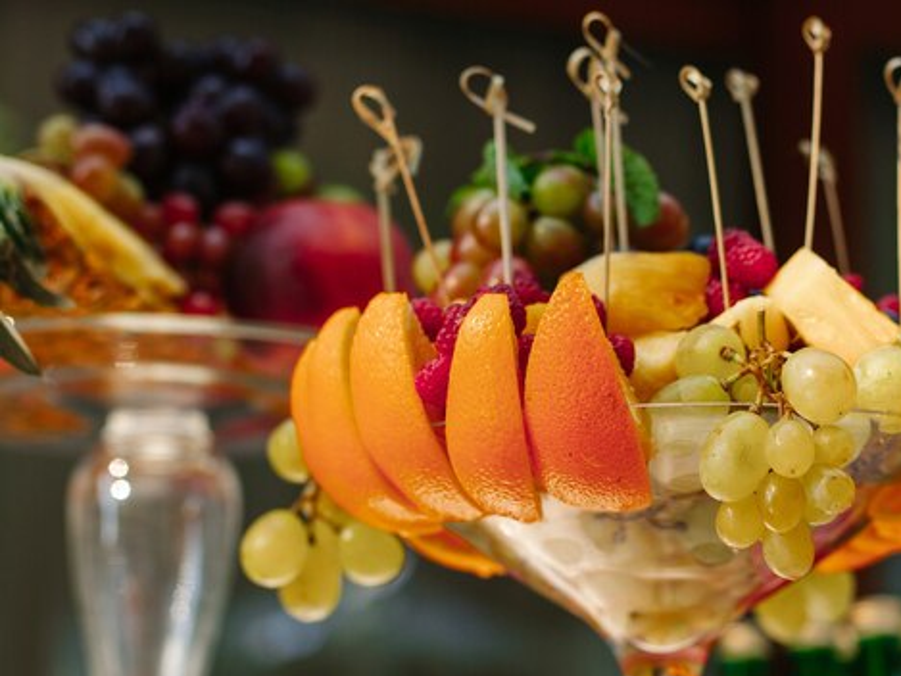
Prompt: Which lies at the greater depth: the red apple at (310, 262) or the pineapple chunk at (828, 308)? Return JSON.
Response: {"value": "red apple"}

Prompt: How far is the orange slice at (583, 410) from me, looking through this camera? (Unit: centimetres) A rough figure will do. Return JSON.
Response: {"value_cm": 68}

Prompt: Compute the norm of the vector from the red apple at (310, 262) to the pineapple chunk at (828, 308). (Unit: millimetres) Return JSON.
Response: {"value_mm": 322}

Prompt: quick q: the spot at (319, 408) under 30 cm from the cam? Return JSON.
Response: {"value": false}

